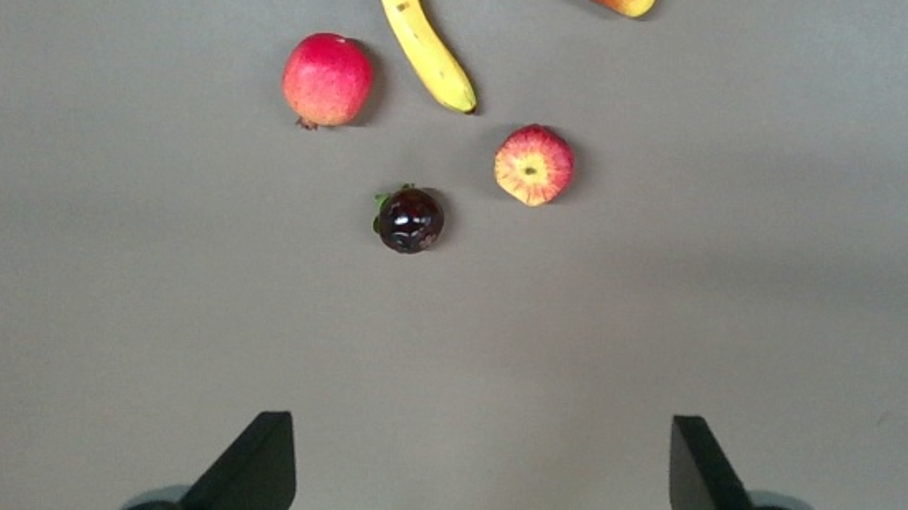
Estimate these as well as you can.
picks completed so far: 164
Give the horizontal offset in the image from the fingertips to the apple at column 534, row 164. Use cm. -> Should be 2 cm to the right.
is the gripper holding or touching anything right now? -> no, the gripper is open and isn't holding anything.
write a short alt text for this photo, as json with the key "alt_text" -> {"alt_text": "a few pieces of produce, including a banana, on a plain grey surface below an open black gripper"}
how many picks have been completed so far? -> 164 picks
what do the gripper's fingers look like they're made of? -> black plastic or rubber
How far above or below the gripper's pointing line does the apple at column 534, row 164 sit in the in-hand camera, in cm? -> Offset is 6 cm up.
